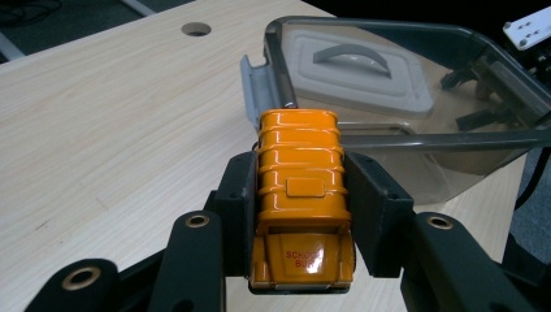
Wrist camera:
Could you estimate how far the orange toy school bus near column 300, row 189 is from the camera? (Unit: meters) 0.092 meters
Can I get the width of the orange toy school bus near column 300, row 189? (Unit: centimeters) 2.8 centimeters
